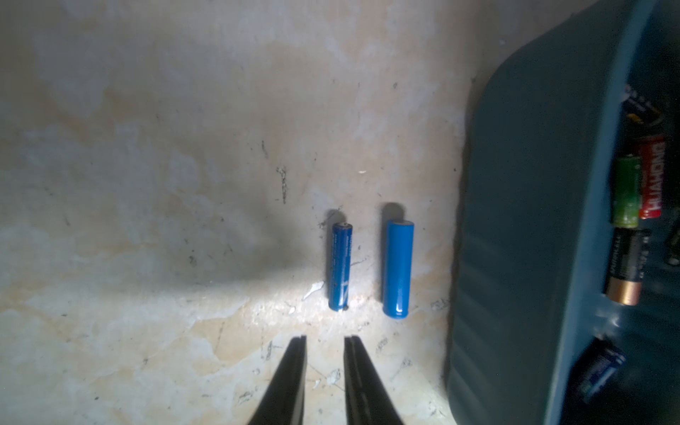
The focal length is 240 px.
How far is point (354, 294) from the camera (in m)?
0.13
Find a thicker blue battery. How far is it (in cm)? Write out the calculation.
Pixel: (400, 229)
Edges: (394, 318), (401, 220)
Apparent size = √((401 − 394)² + (318 − 220)²) = 98 px
Physical size ≈ 4.9 cm
Depth = focal length × physical size ÷ apparent size = 240 × 4.9 ÷ 98 = 12.0 cm
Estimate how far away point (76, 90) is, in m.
0.09
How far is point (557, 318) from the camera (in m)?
0.08
